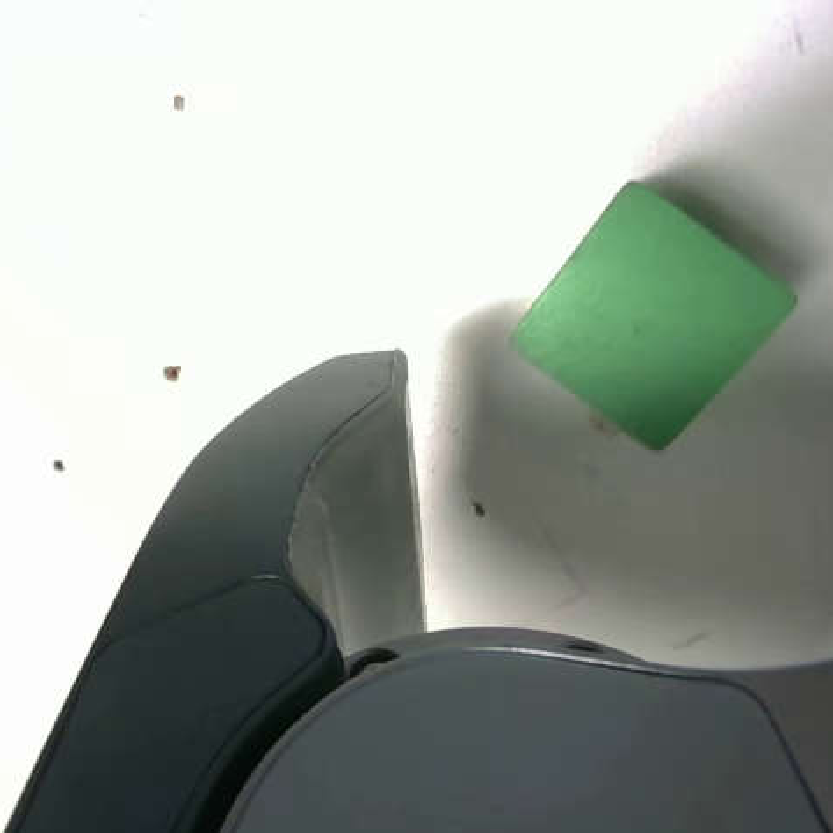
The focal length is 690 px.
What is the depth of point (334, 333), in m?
0.19
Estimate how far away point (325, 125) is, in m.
0.18
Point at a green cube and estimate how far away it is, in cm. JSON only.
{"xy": [652, 317], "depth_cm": 14.0}
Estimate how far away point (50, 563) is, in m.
0.24
